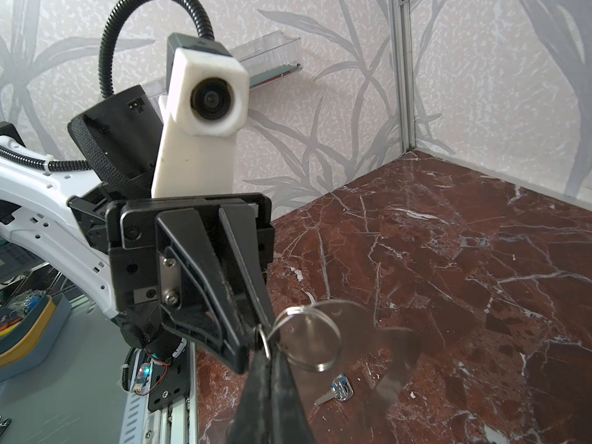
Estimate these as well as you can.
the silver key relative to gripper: Right by 10.5 centimeters, down by 27.2 centimeters, forward by 15.1 centimeters
